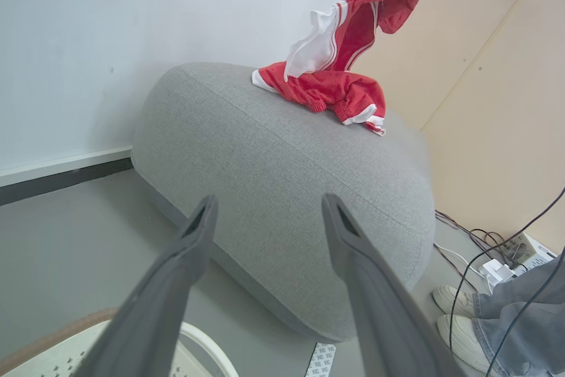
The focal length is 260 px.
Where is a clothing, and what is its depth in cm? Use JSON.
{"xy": [343, 92], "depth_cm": 46.6}
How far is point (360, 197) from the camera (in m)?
0.363
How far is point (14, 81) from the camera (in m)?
0.361
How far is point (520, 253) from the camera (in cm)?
113.9
